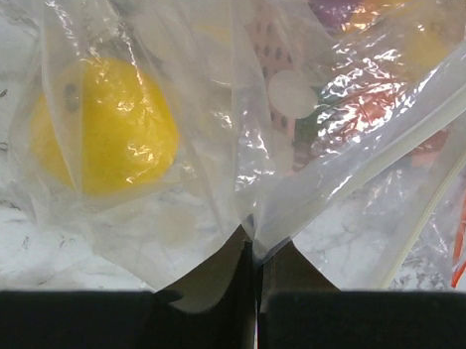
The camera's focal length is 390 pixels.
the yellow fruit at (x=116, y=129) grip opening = 82 millimeters
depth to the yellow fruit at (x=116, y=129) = 230 millimeters
